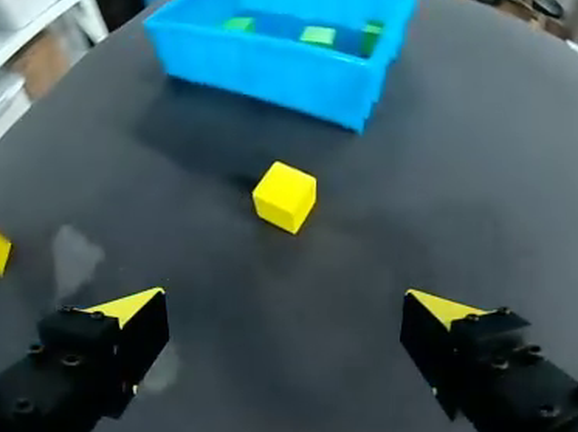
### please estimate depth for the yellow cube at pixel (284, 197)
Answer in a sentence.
It's 20.2 cm away.

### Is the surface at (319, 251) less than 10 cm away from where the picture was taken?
Nope

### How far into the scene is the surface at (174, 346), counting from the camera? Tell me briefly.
19.1 cm, roughly.

